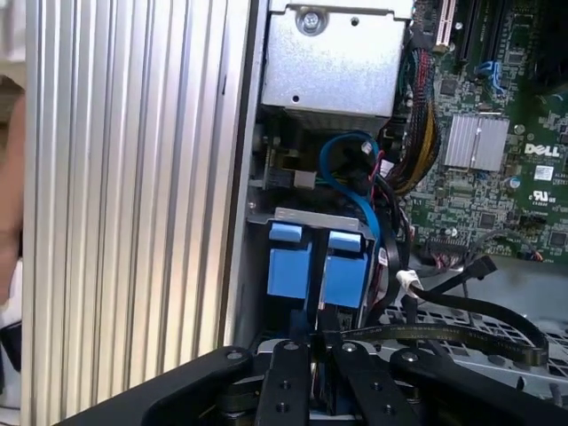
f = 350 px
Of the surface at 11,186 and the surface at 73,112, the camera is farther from the surface at 11,186.
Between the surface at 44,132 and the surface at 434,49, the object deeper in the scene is the surface at 44,132.
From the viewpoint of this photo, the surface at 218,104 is 344 mm away.
